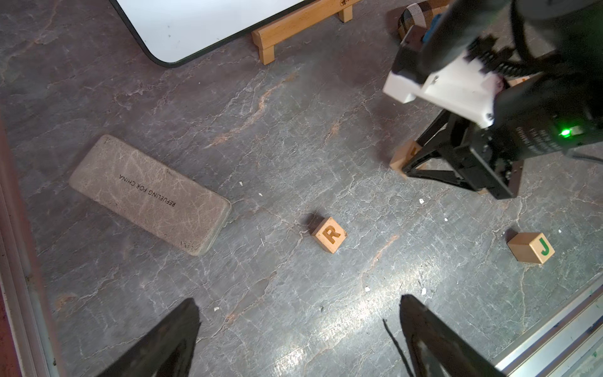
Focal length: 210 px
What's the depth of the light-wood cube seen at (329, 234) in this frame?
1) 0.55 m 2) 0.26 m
2) 0.26 m
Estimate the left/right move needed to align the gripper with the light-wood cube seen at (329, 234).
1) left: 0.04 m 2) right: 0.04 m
2) right: 0.04 m
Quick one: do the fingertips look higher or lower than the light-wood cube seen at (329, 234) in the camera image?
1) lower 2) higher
1) lower
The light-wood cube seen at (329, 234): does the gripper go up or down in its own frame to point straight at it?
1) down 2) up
1) down
